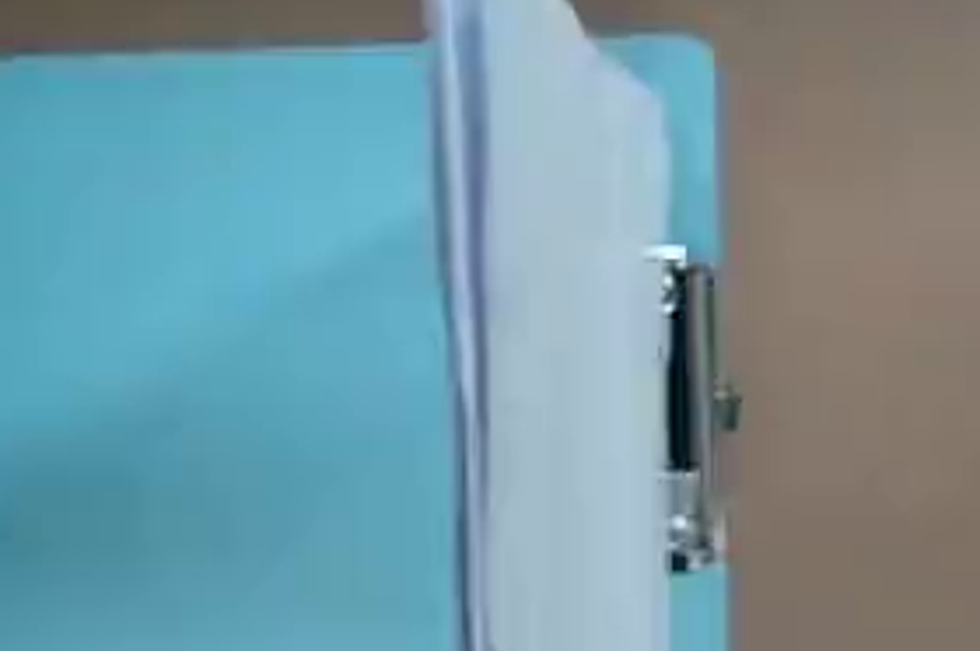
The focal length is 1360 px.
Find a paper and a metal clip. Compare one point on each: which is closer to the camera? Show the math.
Paper: pixel (547, 134), depth: about 14.6 cm
Metal clip: pixel (705, 404), depth: about 40.1 cm
Comparison: 14.6 < 40.1
Closer: paper
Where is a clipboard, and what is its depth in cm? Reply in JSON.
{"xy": [12, 404], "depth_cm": 37.2}
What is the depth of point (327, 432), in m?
0.388
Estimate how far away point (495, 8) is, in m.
0.127
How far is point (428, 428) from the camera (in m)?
0.393
